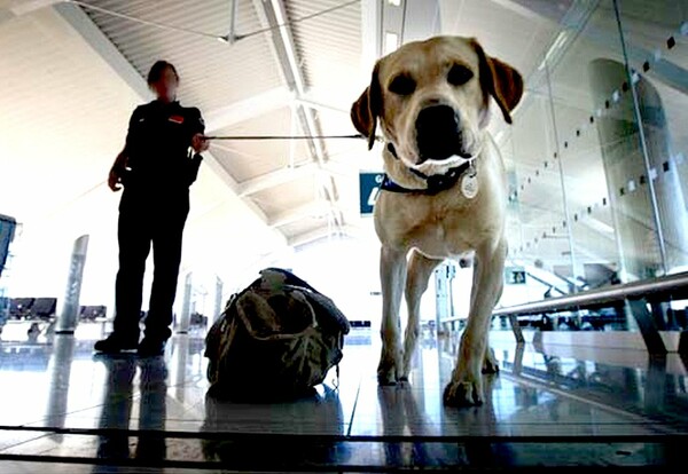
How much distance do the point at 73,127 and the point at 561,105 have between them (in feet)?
29.0

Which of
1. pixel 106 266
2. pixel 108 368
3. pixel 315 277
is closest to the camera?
pixel 108 368

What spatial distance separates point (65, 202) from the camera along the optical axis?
11156mm

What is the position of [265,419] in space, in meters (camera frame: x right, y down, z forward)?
(-0.17, 0.39, 1.01)

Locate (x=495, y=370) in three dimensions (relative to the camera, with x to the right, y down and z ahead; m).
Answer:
(0.62, 0.55, 1.96)

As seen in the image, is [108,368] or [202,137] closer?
[108,368]

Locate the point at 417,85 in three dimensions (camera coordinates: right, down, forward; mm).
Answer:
(230, -473, 1487)

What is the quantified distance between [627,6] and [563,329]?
2.71m

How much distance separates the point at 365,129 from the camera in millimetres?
1787

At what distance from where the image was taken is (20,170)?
31.9 ft

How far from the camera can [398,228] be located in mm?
1587

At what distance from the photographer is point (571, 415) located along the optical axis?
1036mm

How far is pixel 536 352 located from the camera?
3457 millimetres

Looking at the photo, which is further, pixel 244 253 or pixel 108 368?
pixel 244 253

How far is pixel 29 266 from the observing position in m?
14.7

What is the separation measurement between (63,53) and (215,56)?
2.62 metres

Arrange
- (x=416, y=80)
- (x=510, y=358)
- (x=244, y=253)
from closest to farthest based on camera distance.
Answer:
(x=416, y=80) → (x=510, y=358) → (x=244, y=253)

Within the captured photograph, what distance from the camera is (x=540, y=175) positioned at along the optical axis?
5215 mm

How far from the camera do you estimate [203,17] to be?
7.95 metres

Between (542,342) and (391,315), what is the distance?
3537mm

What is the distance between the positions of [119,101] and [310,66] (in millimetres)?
3923

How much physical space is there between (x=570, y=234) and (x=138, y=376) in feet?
13.2

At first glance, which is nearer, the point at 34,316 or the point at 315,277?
the point at 34,316
